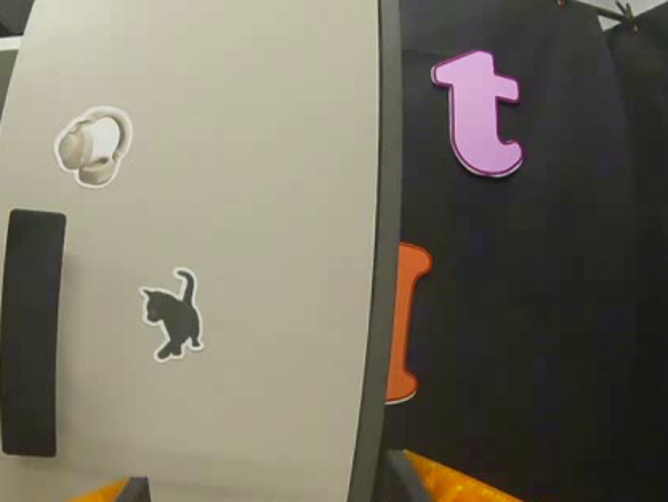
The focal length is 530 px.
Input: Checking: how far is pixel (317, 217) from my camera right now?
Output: 37.5 centimetres
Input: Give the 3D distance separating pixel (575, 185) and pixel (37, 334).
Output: 101.5 centimetres
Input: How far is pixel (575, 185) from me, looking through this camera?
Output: 98.8 centimetres
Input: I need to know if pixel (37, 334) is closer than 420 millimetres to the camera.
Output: yes
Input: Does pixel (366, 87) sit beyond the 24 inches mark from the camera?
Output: no
